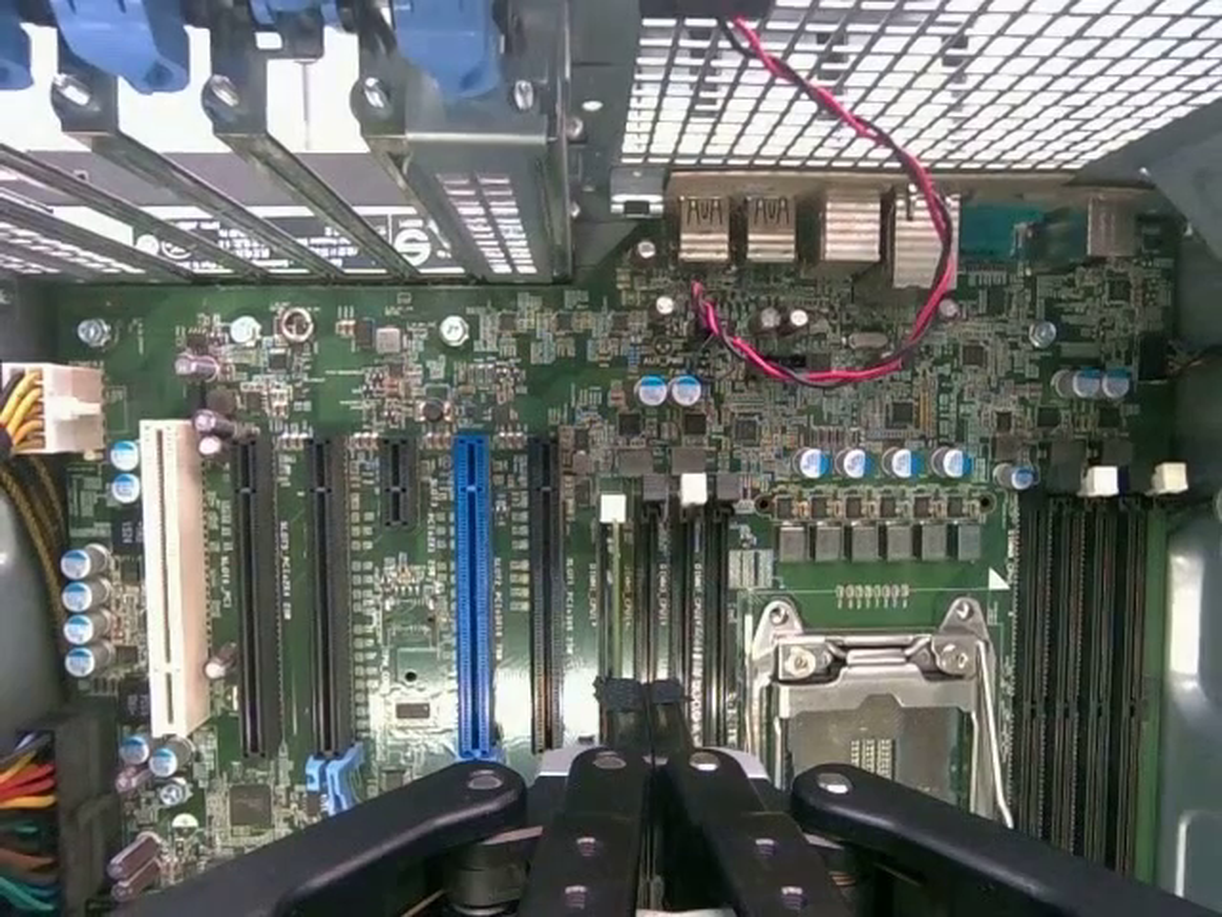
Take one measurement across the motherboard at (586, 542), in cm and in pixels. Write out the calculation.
Actual span ≈ 30.9 cm
Endpoints: (104, 548), (1162, 537)
Span in the image = √((1162 − 104)² + (548 − 537)²) = 1058 px
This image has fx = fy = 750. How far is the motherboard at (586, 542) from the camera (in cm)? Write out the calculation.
Distance = focal length × actual span ÷ span in the image = 750 × 30.9 ÷ 1058 = 21.9 cm
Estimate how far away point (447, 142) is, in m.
0.106
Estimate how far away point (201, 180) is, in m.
0.127
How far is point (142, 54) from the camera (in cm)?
9.4
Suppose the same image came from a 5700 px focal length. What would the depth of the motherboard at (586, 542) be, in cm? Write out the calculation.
Distance = focal length × actual span ÷ span in the image = 5700 × 30.9 ÷ 1058 = 166.5 cm
